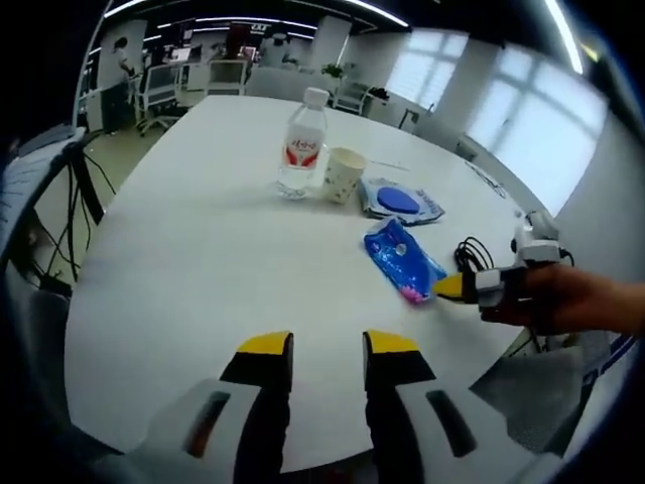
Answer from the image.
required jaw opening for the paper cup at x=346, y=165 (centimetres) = 5.3
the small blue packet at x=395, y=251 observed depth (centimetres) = 30.6
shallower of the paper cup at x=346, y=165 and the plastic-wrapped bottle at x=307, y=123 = plastic-wrapped bottle
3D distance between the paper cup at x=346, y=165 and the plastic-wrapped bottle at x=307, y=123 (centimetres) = 8.7
